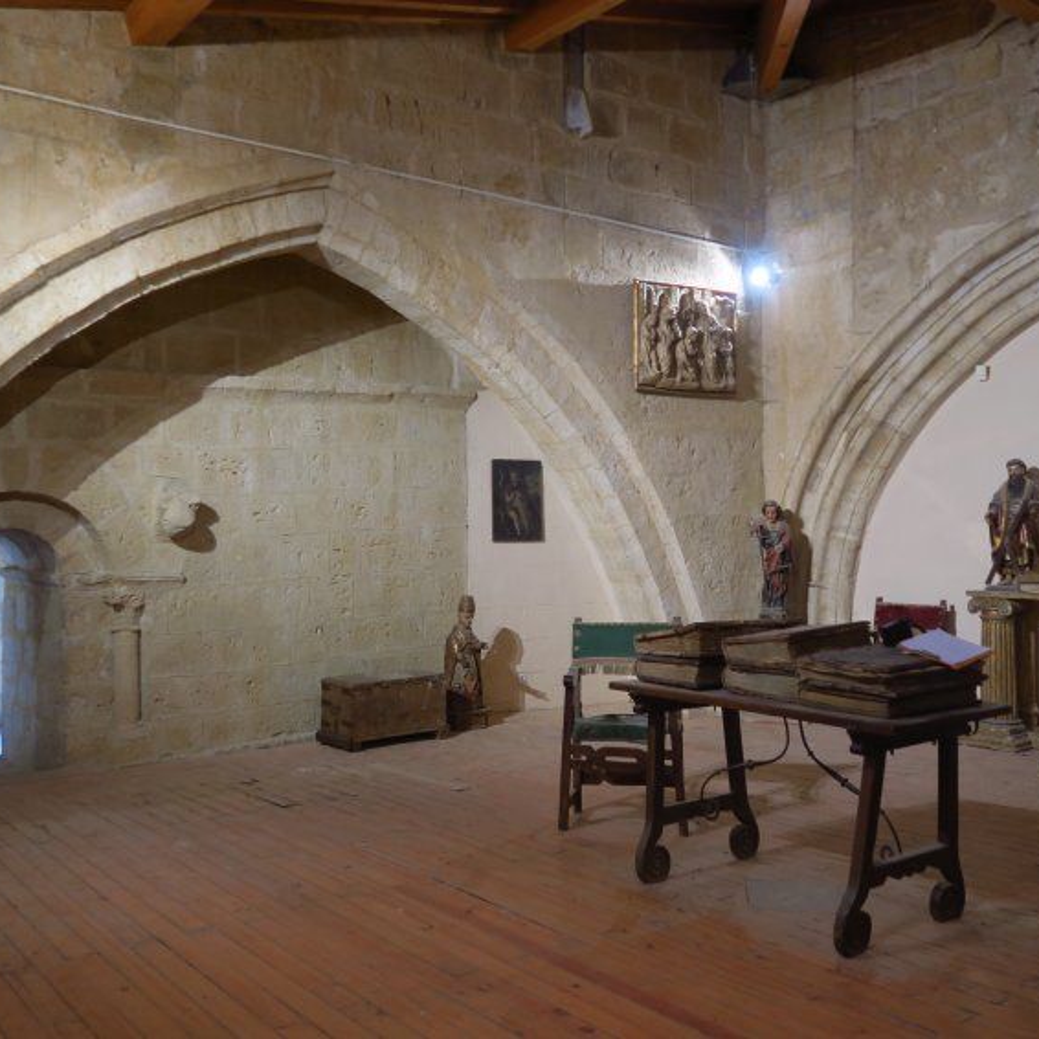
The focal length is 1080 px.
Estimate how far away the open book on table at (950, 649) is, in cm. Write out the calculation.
Endpoints: (900, 643), (989, 651)
Actual span ≈ 26.5 cm
Apparent span = √((989 − 900)² + (651 − 643)²) = 89 px
Distance = focal length × actual span / apparent span = 1080 × 26.5 / 89 = 321.6 cm
